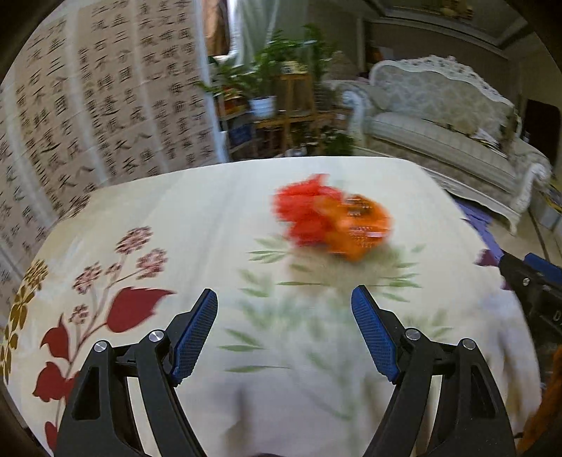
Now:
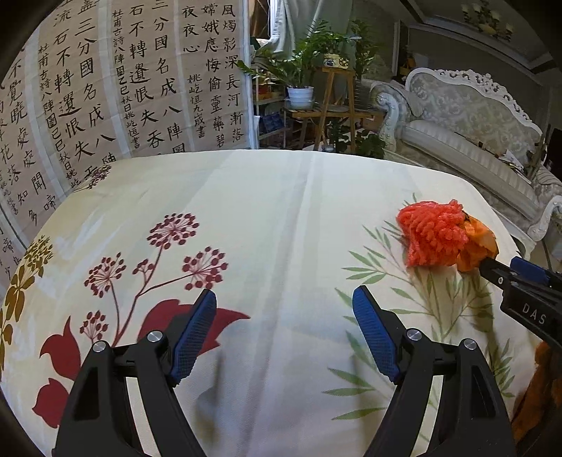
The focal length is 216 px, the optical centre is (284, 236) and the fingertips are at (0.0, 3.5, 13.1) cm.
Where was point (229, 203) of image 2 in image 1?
[174, 214]
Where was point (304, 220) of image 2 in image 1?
[225, 220]
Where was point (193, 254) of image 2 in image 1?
[145, 255]
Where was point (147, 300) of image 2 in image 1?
[113, 290]
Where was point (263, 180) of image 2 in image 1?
[201, 193]
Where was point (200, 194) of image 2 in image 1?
[155, 211]
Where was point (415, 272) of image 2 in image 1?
[314, 250]
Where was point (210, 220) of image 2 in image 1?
[161, 229]
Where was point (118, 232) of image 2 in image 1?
[95, 248]
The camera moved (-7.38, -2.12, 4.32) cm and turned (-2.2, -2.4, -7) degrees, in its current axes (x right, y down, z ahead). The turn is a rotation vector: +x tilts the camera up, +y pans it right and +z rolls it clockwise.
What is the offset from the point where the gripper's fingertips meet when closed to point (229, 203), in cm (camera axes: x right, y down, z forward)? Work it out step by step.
In image 1: (174, 214)
Lens distortion: too large to triangulate
Depth ≈ 22.7 cm
Right of the camera ≈ -6.0 cm
Down from the camera ≈ -3.6 cm
Offset = (right, down, depth) - fingertips = (-6.0, -3.6, 22.7) - (0.0, 3.5, 13.1) = (-6.0, -7.1, 9.6) cm
Between the fingers? no
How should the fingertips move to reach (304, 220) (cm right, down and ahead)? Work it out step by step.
In image 1: (225, 220)
Lens distortion: small
Corrected for the turn = (225, 220) rotated by (2.2, 2.4, 7) degrees = (237, 205)
Disparity in x = 237 - 304 = -67 px
Pixels from centre = 237 - 284 = -47 px
Depth = (focal length · move right - pixels from centre · move ahead) / disparity = (216 · (-7.38) - (-47) · 4.32) / (-67) = (-1594.08 - (-203.04)) / (-67) = -1391.04 / (-67) = 20.8 cm
Right of the camera = (x - centre x) · depth / focal length = (304 - 284) · 20.8 / 216 = 1.9 cm
Down from the camera = (y - centre y) · depth / focal length = (220 - 236) · 20.8 / 216 = -1.5 cm
Offset = (right, down, depth) - fingertips = (1.9, -1.5, 20.8) - (0.0, 3.5, 13.1) = (1.9, -5.0, 7.7) cm
Between the fingers? no
